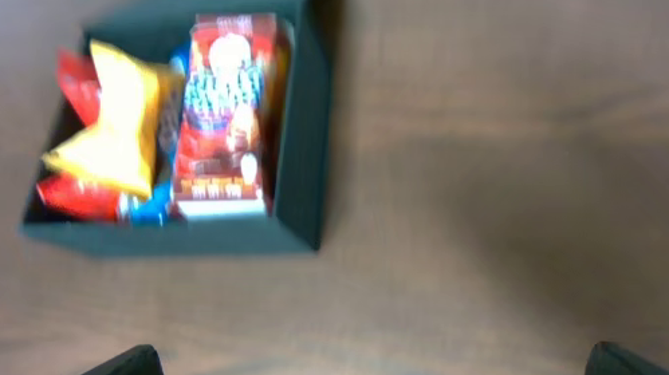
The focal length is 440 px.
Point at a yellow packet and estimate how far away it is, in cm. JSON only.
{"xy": [107, 154], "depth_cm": 28.6}
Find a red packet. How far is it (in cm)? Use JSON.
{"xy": [74, 196], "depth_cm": 31.2}
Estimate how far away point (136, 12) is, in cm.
35.6
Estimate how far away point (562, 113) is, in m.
0.334
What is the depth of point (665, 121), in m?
0.315
